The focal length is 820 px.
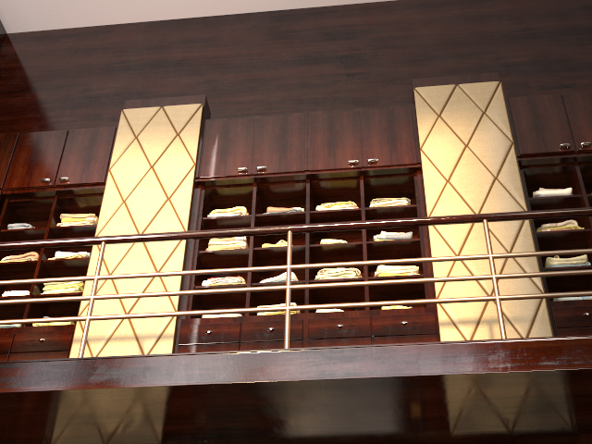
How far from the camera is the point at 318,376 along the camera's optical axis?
11.7 feet

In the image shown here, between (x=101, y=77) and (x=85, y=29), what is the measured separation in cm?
70

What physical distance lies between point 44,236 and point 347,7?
3.23 m

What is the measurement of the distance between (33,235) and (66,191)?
364 millimetres

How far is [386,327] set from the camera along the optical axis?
4.62m

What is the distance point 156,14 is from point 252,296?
3.20 meters

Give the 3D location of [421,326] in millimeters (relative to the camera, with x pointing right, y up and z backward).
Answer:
(703, -589, -4593)

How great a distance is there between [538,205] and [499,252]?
635 millimetres

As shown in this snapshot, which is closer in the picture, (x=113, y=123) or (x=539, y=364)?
(x=539, y=364)

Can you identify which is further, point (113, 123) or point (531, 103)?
point (113, 123)

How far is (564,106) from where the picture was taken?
5.53 m

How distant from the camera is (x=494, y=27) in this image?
6.60 meters

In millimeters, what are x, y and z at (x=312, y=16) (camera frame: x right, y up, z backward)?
(137, 1741, -6960)

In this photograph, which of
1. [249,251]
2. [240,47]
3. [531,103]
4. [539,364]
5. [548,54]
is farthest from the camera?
[240,47]

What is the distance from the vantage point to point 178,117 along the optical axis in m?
5.81

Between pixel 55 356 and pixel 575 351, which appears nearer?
pixel 575 351

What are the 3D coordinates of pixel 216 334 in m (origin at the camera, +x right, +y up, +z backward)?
(-0.46, -0.65, -4.72)

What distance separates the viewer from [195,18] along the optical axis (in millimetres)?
7131

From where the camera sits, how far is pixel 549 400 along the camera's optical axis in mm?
3679

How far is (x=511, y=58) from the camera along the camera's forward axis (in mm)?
6346

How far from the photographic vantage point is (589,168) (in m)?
5.33

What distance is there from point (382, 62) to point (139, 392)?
3.73 metres

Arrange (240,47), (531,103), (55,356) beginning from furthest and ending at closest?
1. (240,47)
2. (531,103)
3. (55,356)
